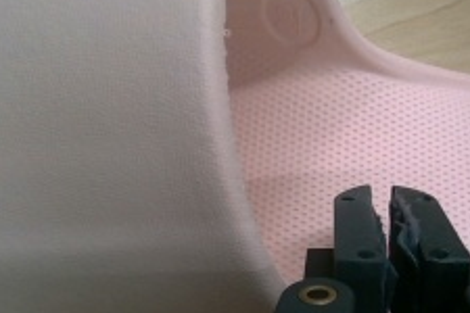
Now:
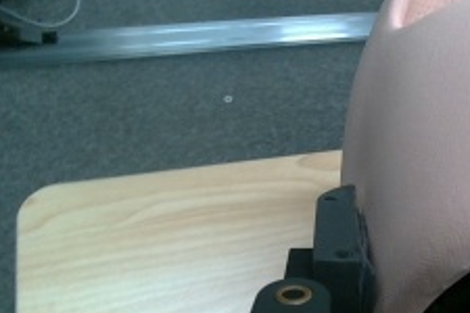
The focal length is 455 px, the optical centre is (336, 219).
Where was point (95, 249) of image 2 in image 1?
out of view
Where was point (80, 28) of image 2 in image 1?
out of view
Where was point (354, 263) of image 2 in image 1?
on the gripper
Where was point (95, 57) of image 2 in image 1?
out of view
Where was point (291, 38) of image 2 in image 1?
out of view
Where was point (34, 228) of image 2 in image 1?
out of view
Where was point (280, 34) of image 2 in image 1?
out of view
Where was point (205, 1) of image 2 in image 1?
out of view
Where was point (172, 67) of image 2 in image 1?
out of view
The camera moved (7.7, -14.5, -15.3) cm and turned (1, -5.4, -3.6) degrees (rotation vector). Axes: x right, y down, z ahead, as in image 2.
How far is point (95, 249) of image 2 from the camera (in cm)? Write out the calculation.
Same point in image 1: out of view, so can't triangulate
Depth ≈ 32.4 cm
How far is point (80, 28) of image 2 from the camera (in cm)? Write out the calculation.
Same point in image 1: out of view, so can't triangulate
Depth ≈ 111.1 cm
